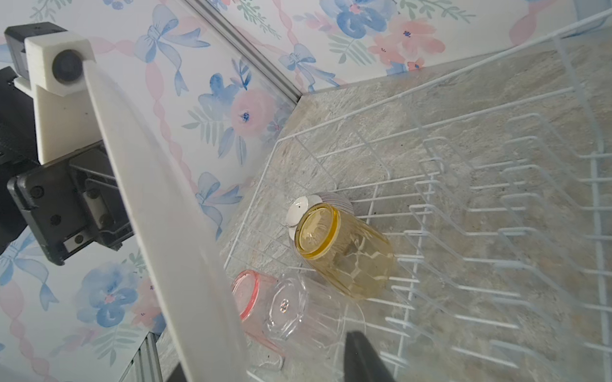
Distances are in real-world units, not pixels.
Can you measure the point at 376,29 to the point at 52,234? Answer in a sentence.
Measured point to point, the point at 376,29 and the point at 52,234 are 22.0 in apart.
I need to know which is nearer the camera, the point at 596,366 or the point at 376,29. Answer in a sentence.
The point at 596,366 and the point at 376,29 differ in depth, and the closer of them is the point at 596,366.
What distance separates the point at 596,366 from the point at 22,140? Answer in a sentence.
The point at 22,140 lies at a distance from the point at 596,366 of about 18.1 in.
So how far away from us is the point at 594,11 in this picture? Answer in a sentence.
The point at 594,11 sits 15.1 in from the camera.
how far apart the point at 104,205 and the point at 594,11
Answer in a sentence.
The estimated distance from the point at 594,11 to the point at 104,205 is 21.1 in.
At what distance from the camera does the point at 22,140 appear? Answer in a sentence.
Looking through the camera, the point at 22,140 is about 9.5 in away.
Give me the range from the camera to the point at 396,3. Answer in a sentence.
Seen from the camera, the point at 396,3 lies at a depth of 19.8 in.
